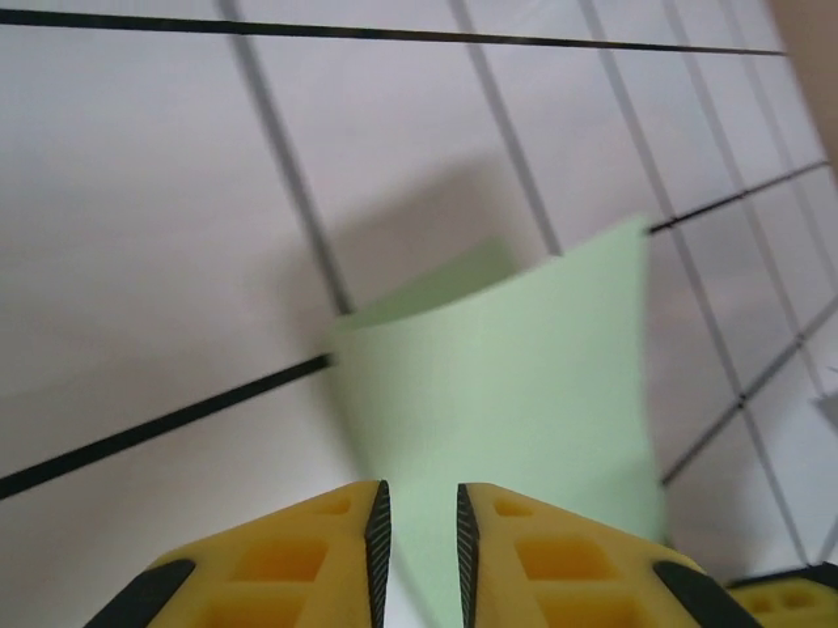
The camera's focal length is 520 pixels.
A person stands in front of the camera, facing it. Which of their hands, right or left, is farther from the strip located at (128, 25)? Left.
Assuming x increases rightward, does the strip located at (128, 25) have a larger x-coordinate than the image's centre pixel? No.
